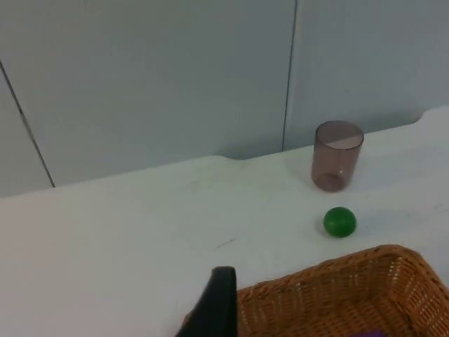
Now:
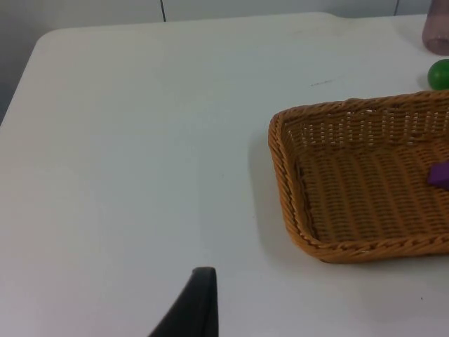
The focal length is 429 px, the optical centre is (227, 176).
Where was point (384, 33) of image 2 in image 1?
[276, 173]
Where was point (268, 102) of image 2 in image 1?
[176, 277]
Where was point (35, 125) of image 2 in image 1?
out of view
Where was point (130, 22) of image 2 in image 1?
[14, 192]
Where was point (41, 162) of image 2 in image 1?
out of view
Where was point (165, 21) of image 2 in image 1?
[53, 185]
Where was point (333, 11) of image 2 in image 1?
[225, 152]
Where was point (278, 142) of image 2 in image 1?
out of view
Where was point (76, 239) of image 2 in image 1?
out of view
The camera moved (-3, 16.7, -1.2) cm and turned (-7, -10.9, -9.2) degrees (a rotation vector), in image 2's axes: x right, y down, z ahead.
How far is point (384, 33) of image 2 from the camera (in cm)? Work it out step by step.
In image 1: (276, 173)
Lens distortion: small
Without the rotation = (276, 173) rotated by (7, 10.9, 9.2) degrees = (366, 134)
Parallax in y = 134 - 33 = 101 px
Pixels from centre = 134 - 176 = -42 px
Depth = (focal length * move down - pixels from centre * move ahead) / parallax = (429 * 16.7 - (-42) * (-1.2)) / 101 = (7164.3 - 50.4) / 101 = 7113.9 / 101 = 70.4 cm
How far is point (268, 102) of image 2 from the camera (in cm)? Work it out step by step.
In image 1: (176, 277)
Lens distortion: small
Without the rotation = (176, 277) rotated by (7, 10.9, 9.2) degrees = (247, 220)
Parallax in y = 220 - 102 = 118 px
Pixels from centre = 220 - 176 = 44 px
Depth = (focal length * move down - pixels from centre * move ahead) / parallax = (429 * 16.7 - 44 * (-1.2)) / 118 = (7164.3 - (-52.8)) / 118 = 7217.1 / 118 = 61.2 cm
